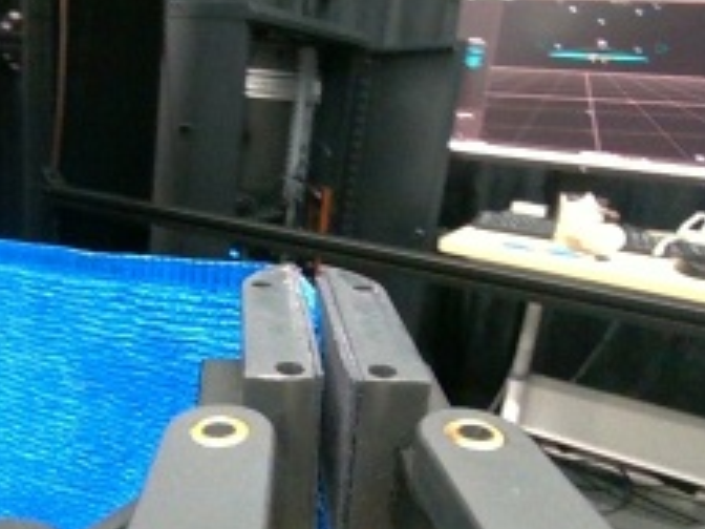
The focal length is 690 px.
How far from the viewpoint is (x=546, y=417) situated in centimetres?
166.6

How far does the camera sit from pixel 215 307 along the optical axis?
0.453 ft

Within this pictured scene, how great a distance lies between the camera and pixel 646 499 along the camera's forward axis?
6.283ft

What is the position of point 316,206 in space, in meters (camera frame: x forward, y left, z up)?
(2.143, 0.119, 0.179)

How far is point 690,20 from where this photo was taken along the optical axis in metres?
1.442

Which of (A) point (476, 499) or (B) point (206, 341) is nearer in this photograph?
(A) point (476, 499)

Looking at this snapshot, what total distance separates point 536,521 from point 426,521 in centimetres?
1.5

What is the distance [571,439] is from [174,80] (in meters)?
1.262

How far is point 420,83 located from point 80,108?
0.781m

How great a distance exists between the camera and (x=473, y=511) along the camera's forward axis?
0.062 meters

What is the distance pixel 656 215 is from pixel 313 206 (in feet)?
3.048

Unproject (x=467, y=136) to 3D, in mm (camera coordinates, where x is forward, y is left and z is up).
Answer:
(1584, -246, 279)

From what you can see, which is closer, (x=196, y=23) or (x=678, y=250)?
(x=678, y=250)

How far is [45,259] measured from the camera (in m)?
0.155

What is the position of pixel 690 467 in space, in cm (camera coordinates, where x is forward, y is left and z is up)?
(156.9, -72.1, -44.2)

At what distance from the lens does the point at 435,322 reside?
2.089 metres

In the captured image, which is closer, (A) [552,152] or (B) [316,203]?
(A) [552,152]

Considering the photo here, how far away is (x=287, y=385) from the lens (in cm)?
7.9

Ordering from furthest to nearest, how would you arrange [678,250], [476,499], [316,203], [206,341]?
[316,203]
[678,250]
[206,341]
[476,499]

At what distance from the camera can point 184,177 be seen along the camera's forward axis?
165.5 centimetres

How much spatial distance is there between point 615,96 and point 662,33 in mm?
136

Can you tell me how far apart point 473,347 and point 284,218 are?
2.278 ft

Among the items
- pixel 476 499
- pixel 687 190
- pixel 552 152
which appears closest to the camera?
pixel 476 499
